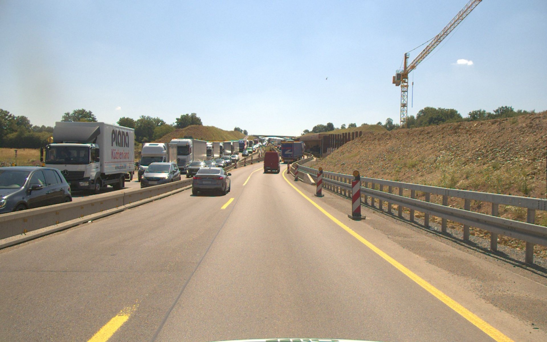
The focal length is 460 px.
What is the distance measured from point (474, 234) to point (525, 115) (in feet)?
61.8

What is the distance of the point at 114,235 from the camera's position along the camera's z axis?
10.4m

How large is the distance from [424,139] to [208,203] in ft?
83.2

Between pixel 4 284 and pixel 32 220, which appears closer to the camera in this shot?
pixel 4 284

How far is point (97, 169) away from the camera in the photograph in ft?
78.4

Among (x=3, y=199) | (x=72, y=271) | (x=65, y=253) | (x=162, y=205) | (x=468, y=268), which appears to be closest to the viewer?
(x=72, y=271)

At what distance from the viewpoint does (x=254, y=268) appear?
7175 millimetres

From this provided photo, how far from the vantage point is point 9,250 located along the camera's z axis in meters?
8.39

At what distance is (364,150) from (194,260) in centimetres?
4755

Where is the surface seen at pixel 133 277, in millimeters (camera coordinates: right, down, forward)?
(-2064, 1481, 6562)

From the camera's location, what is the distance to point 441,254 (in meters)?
8.82

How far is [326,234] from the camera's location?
1113 centimetres

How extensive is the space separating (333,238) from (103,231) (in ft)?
18.0

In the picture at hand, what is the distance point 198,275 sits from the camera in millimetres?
6809

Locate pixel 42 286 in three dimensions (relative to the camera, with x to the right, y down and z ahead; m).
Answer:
(-3.03, 1.45, 5.93)

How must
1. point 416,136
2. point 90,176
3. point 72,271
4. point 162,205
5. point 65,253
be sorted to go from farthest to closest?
point 416,136 → point 90,176 → point 162,205 → point 65,253 → point 72,271

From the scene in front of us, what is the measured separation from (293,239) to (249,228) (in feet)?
7.50

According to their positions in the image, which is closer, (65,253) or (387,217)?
(65,253)

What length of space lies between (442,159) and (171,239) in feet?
73.4

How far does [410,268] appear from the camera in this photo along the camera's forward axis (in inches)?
289

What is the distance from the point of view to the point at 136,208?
1681cm

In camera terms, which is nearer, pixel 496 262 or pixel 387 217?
pixel 496 262

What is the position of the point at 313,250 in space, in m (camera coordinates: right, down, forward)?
(0.67, 1.49, 8.79)
